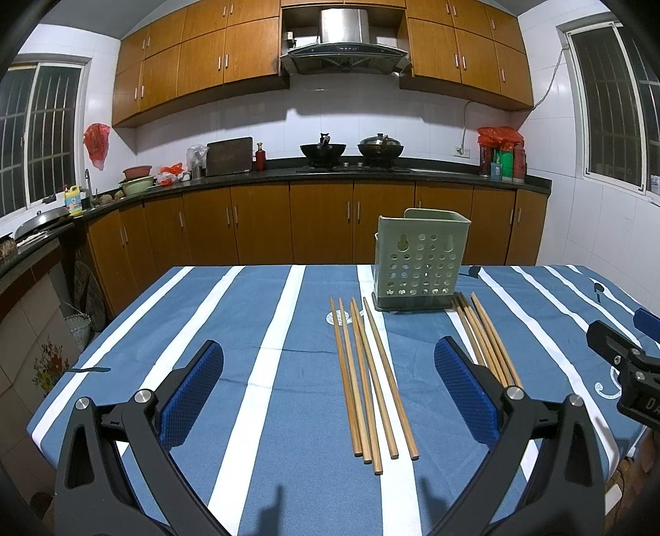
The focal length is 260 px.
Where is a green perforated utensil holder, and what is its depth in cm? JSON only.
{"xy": [420, 248], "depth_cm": 33.3}
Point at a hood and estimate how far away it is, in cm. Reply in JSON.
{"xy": [345, 49], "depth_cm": 118.5}
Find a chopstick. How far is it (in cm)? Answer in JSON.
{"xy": [354, 306], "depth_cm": 38.4}
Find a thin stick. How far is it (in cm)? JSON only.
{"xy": [413, 451], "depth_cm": 16.6}
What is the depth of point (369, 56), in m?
1.254
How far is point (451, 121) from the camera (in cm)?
171.5
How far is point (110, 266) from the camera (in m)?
1.176
